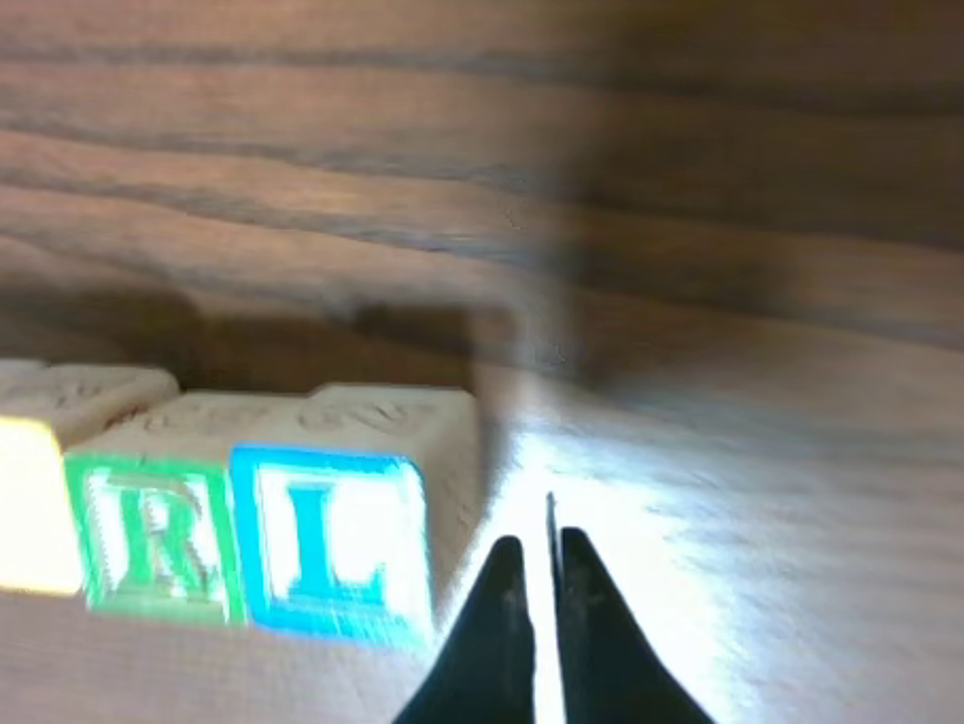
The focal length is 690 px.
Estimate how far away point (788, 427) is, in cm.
11.4
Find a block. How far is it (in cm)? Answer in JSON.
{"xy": [147, 472], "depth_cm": 10.4}
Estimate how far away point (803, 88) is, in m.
0.10
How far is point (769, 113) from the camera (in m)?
0.10
